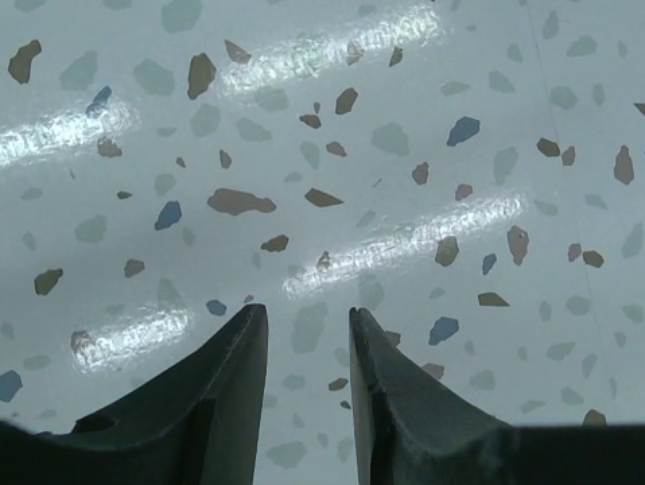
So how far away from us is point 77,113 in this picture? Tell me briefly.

Point 77,113 is at a depth of 23.1 cm.

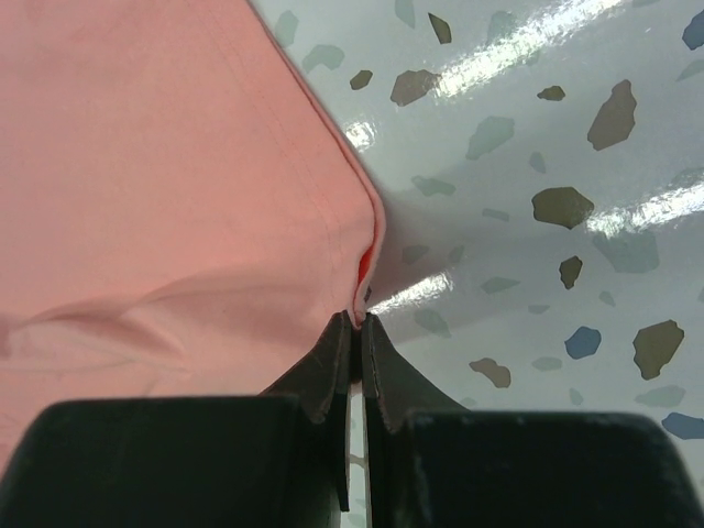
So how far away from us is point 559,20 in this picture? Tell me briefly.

Point 559,20 is at a depth of 14.3 cm.

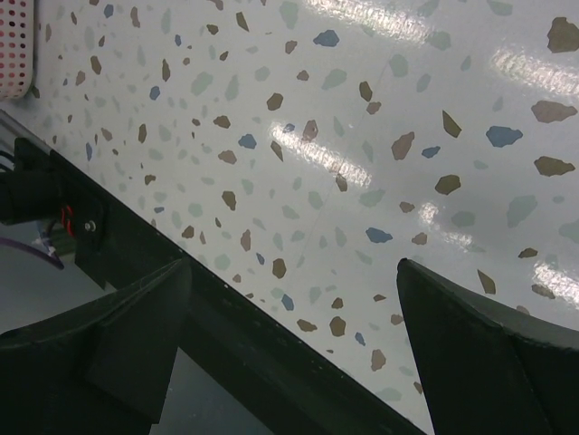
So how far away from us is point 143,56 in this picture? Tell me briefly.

Point 143,56 is at a depth of 34.3 cm.

